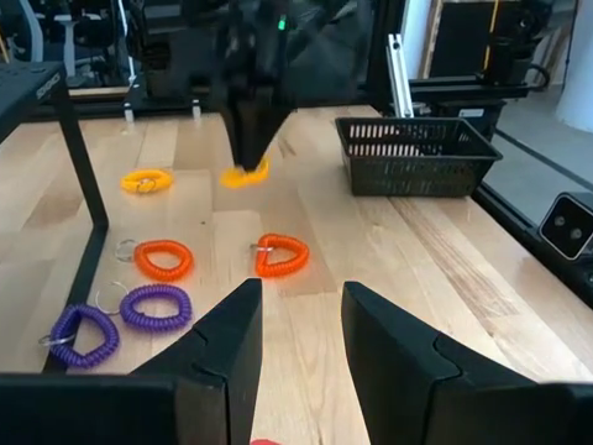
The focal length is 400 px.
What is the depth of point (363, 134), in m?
0.489
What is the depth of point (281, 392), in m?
0.243
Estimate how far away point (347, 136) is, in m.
0.490
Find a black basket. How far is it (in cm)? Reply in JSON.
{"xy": [397, 146], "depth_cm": 49.5}
